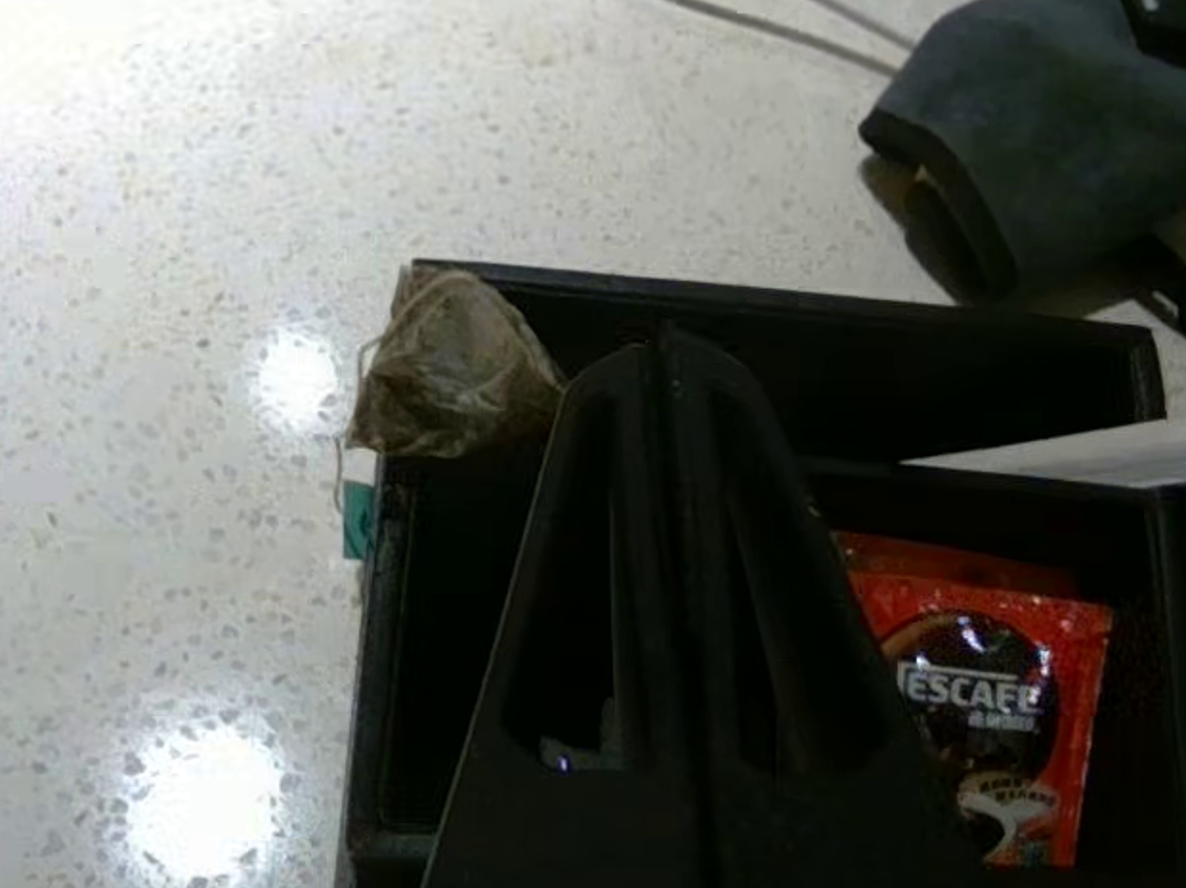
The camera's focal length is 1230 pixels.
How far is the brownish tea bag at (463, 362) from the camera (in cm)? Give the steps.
True size ~ 3.4 cm
Edges: (446, 458), (479, 280)
Size in the image = sqrt((479 - 446)**2 + (458 - 280)**2) = 181 px
Distance = focal length * true size / size in the image = 1230 * 3.4 / 181 = 23.1 cm
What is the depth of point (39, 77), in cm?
41.3
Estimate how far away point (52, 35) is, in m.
0.424
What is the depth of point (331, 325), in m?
0.365
